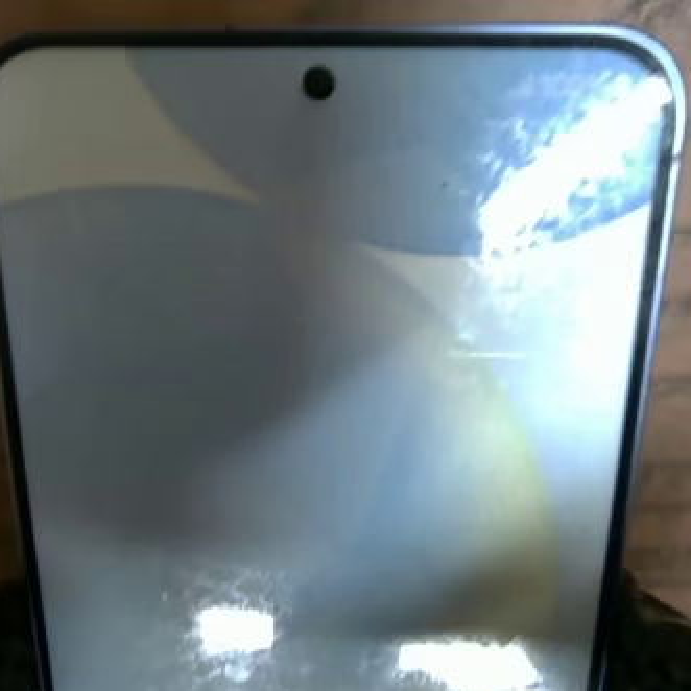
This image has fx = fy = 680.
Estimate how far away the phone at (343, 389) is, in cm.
7.8
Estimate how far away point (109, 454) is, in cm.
8.0
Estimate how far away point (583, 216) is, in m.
0.072
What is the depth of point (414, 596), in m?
0.084
